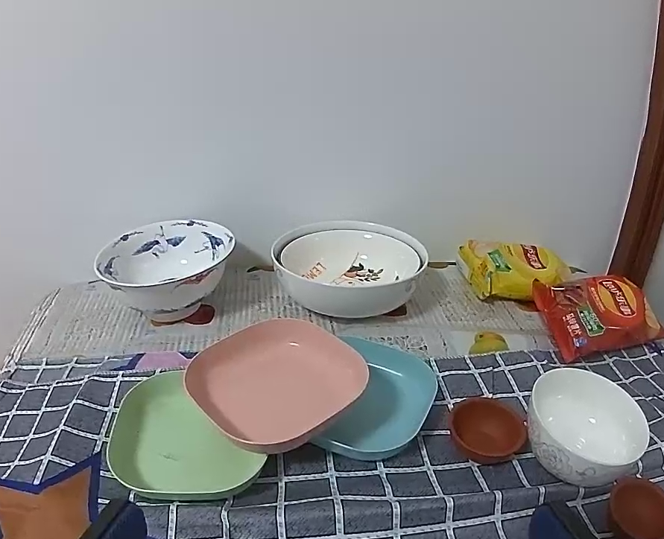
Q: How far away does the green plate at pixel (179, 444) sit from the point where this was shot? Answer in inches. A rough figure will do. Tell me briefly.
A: Around 15 inches.
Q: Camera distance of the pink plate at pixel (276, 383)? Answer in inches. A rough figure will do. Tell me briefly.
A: Approximately 16 inches.
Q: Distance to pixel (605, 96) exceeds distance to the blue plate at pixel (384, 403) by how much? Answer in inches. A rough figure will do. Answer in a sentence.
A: The gap is 8 inches.
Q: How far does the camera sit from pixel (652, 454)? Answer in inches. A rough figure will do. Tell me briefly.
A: 14 inches, roughly.
